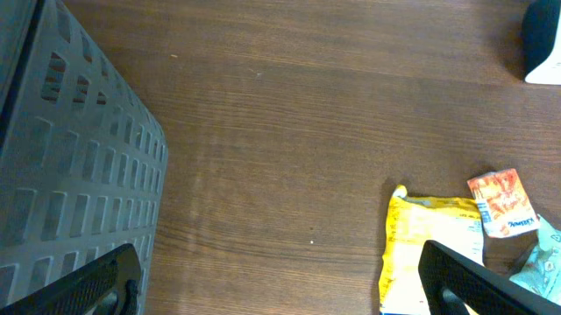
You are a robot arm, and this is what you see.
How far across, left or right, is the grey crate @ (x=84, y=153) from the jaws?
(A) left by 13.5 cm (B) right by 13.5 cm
(A)
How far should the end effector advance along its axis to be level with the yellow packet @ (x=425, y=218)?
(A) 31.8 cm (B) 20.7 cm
(B)
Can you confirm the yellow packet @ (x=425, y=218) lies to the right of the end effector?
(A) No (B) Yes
(B)
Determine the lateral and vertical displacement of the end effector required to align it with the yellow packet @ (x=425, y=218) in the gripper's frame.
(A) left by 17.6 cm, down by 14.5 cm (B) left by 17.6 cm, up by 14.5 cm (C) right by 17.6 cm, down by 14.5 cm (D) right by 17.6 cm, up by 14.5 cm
(C)
